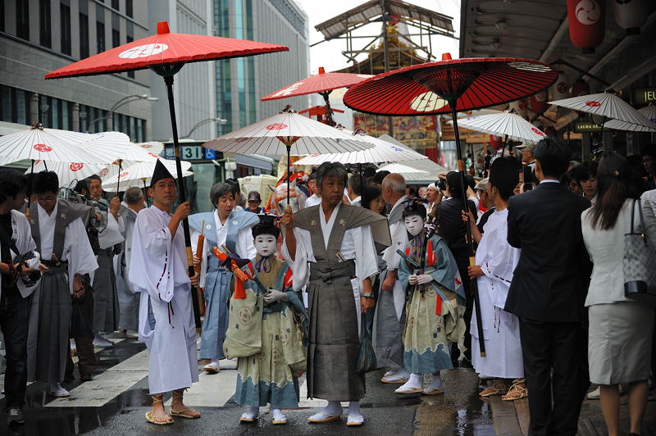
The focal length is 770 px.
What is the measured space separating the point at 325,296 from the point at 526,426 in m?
1.74

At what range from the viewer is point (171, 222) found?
6.16 meters

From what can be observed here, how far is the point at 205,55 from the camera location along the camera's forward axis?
5.37 m

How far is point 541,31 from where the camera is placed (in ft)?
41.5

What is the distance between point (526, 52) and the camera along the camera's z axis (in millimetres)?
14961

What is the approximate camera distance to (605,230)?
179 inches

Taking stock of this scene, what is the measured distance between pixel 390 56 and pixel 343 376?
22.5m

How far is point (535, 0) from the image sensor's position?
34.3ft

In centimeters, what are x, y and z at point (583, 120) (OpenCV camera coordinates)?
(429, -165, 1294)

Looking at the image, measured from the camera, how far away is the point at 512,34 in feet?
44.0

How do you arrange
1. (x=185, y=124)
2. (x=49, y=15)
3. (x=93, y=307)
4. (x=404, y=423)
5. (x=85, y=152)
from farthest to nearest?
(x=185, y=124), (x=49, y=15), (x=93, y=307), (x=85, y=152), (x=404, y=423)

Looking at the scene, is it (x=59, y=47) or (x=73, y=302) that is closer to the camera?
(x=73, y=302)

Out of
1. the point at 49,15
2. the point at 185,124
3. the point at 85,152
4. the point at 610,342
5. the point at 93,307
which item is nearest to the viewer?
the point at 610,342

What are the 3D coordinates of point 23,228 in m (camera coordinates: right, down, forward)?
(-2.55, 0.09, 6.44)

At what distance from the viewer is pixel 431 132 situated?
2389cm

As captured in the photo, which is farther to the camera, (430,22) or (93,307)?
(430,22)

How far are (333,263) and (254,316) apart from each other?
0.75m

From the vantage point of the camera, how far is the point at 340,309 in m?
5.91

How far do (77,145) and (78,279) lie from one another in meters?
1.33

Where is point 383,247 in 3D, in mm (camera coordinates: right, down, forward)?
(450, 237, 6262)

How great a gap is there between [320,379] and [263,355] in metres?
0.49

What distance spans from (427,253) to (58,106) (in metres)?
34.6

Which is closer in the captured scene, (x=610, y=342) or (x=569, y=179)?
(x=610, y=342)
